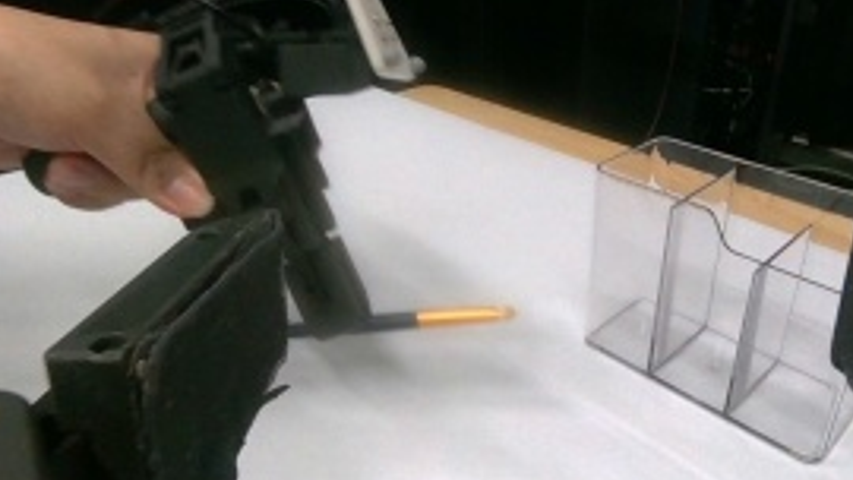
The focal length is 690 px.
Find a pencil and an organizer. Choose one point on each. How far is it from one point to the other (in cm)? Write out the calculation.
Pencil: pixel (443, 317), depth ≈ 31.1 cm
Organizer: pixel (690, 257), depth ≈ 30.4 cm
Offset across the image ≈ 11.3 cm
Depth offset = 31.1 − 30.4 = 0.7 cm
Distance = √(offset across the image² + depth offset²) = √(11.3² + 0.7²) = 11.3 cm
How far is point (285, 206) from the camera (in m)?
0.276
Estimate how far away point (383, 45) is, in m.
0.259
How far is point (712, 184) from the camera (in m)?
0.323
